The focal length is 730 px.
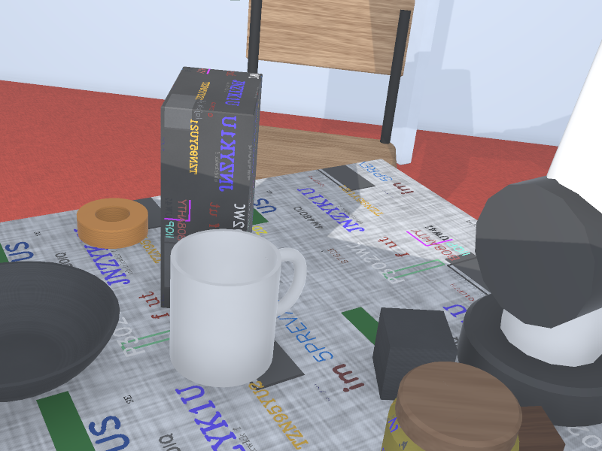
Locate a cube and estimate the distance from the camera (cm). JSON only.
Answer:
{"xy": [408, 345], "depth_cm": 49.4}

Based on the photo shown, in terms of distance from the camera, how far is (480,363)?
0.52 m

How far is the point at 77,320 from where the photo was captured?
538 millimetres

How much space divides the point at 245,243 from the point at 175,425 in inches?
5.45

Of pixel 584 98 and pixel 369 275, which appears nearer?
pixel 584 98

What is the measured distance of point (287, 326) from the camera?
1.897ft

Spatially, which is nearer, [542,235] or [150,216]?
[542,235]

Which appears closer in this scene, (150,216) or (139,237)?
(139,237)

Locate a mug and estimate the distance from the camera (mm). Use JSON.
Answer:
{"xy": [223, 315], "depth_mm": 480}

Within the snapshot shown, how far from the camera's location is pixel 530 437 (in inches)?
17.59

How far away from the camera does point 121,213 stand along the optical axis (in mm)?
692

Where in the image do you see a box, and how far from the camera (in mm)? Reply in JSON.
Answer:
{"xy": [207, 157], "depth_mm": 521}

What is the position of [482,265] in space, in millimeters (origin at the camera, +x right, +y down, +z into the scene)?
(128, 28, 513)

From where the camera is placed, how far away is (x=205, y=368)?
0.50 metres

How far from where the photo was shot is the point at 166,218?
1.789 ft

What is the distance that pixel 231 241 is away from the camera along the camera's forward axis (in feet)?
1.76

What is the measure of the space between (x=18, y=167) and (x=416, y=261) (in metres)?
2.35

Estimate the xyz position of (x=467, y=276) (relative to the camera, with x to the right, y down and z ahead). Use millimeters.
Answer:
(154, 48, 670)

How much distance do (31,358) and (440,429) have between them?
0.30 metres

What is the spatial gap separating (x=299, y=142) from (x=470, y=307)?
4.663 ft
